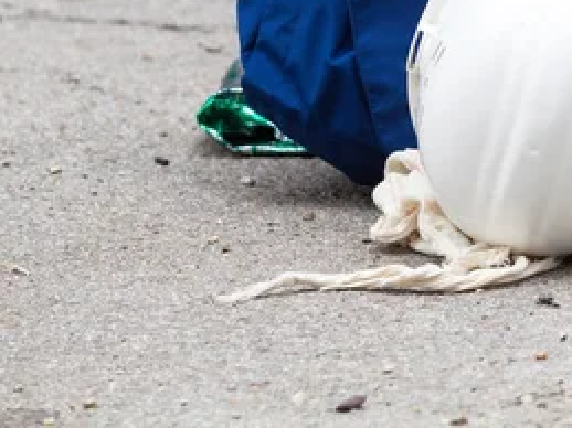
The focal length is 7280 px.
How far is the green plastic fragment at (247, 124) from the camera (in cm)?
620.1
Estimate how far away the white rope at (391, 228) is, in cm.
582.6
